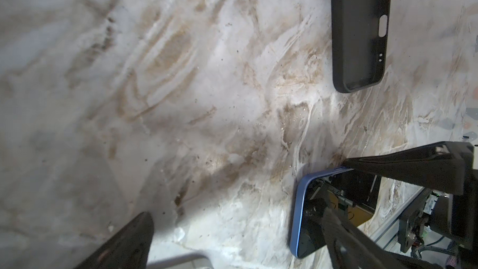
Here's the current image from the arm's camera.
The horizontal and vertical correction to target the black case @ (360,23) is five inches right and four inches up.
